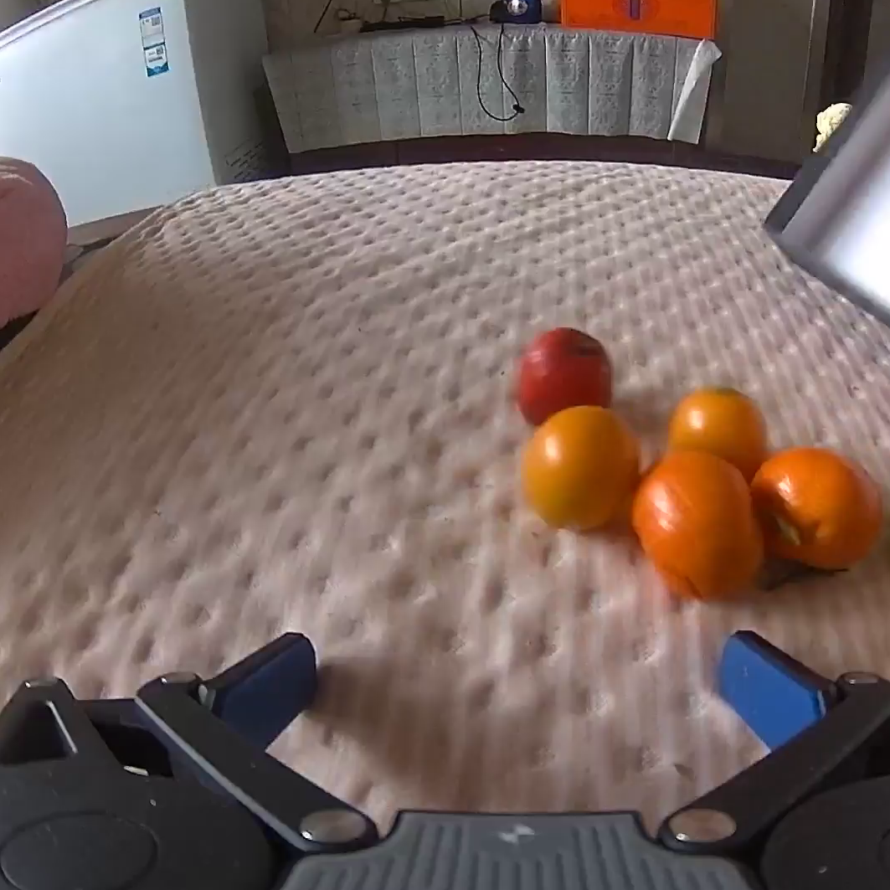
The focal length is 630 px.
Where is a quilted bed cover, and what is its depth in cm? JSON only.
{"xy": [258, 424], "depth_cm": 22.6}
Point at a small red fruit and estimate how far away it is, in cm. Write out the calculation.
Position in the image: (564, 371)
Edges: (515, 385), (608, 360)
Size in pixels = sqrt((608 - 515)**2 + (385 - 360)**2) = 96 px
Actual size ~ 3.3 cm
Distance from the camera = focal length * actual size / size in pixels = 630 * 3.3 / 96 = 21.7 cm
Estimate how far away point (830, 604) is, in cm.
16.5
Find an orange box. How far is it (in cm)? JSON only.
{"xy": [644, 1], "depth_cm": 120.9}
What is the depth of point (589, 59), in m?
1.33
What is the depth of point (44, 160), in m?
1.24
